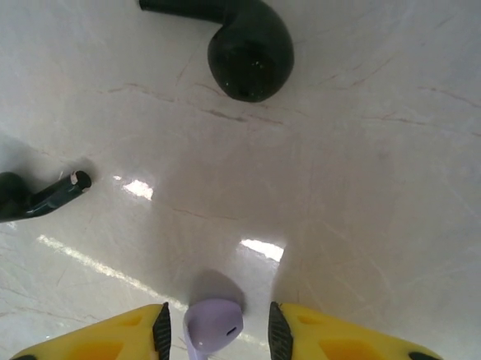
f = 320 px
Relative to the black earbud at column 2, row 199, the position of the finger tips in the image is lower.
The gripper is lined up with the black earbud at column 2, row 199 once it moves 0.056 m left and 0.035 m up.
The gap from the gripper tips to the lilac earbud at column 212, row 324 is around 0.004 m.
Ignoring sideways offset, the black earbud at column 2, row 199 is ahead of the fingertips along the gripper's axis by 0.007 m.
